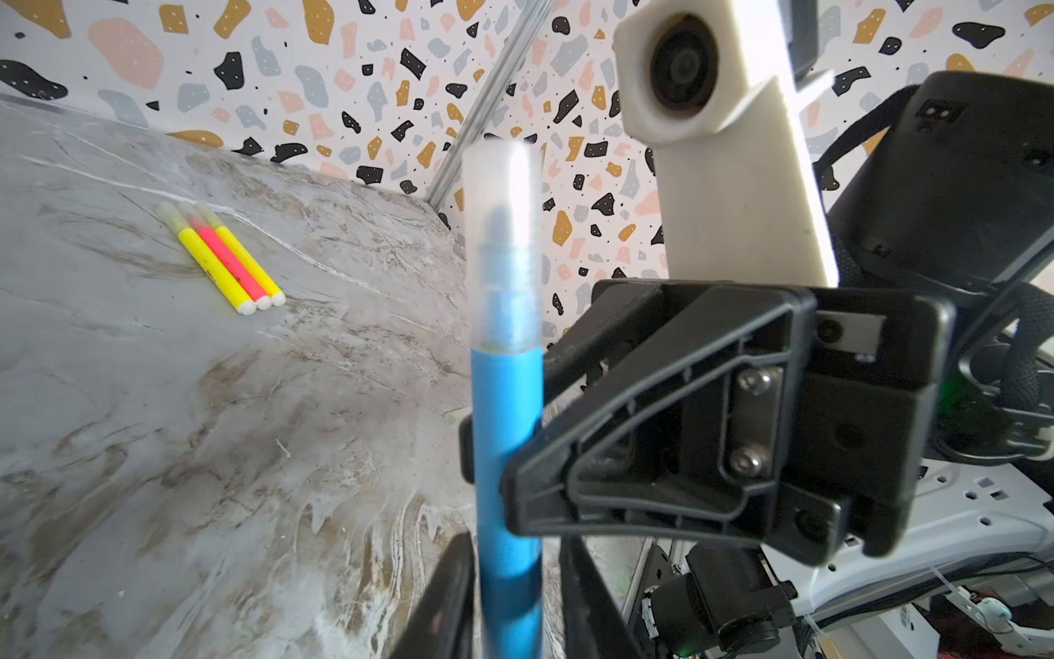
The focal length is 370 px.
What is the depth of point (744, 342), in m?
0.096
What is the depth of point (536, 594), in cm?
8.7
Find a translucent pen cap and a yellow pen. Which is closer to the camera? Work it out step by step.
Translucent pen cap: at (499, 166), depth ~ 6.6 cm
Yellow pen: at (188, 236), depth ~ 34.9 cm
Compare the depths: 6.6 < 34.9
Closer to the camera: translucent pen cap
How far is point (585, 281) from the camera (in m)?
0.737
